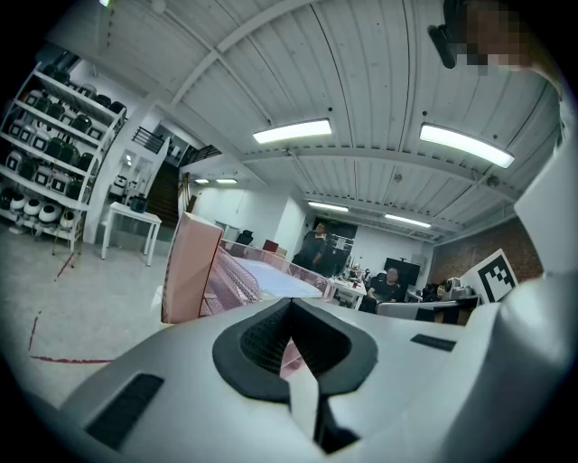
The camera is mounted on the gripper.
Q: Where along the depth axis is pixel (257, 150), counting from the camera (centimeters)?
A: 283.7 centimeters
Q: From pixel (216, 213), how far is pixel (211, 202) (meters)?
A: 0.717 meters
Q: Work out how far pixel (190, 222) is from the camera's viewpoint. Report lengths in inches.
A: 7.6 inches
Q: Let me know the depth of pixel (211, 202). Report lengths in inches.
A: 199.4 inches
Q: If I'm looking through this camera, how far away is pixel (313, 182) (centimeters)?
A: 355.4 centimeters
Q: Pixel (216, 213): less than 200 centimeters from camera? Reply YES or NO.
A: NO
